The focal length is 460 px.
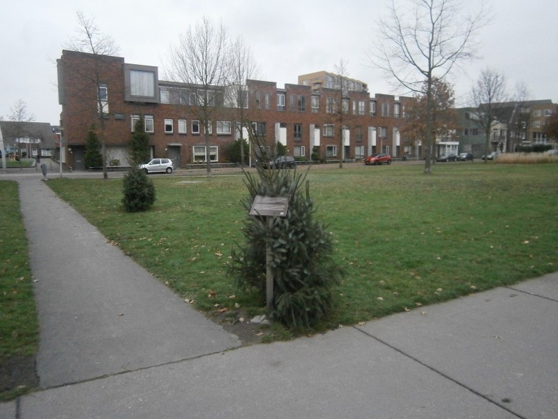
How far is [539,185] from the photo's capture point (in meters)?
20.5

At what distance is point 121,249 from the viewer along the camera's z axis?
8.84 meters

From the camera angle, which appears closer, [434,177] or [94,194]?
[94,194]

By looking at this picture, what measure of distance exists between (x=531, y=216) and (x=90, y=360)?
11.2 metres

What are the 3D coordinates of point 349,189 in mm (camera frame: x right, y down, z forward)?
(3120, -885, 20656)

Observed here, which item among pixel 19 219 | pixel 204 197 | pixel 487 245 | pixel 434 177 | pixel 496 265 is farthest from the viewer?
pixel 434 177

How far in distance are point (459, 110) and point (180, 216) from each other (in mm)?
76929

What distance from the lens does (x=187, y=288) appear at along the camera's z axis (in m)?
6.34

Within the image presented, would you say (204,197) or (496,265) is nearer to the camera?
(496,265)

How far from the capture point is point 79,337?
4.77 meters

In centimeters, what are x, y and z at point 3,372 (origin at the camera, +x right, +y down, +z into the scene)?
(-235, 139, 396)

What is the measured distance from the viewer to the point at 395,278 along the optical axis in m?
6.63

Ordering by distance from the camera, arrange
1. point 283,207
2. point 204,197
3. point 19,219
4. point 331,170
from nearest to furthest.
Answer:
point 283,207 → point 19,219 → point 204,197 → point 331,170

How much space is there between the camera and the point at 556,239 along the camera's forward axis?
9.19 metres

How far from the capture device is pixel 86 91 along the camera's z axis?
33750mm

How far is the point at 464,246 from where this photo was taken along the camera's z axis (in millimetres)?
8570

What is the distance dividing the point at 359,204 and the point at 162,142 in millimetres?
42921

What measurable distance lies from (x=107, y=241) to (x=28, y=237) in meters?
1.75

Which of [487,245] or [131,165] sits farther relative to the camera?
[131,165]

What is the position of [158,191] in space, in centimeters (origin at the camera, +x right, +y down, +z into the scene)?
(-544, -80, 2097)

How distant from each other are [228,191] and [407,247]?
42.5 ft

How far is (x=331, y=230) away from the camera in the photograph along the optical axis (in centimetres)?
1022

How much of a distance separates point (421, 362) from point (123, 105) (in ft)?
170
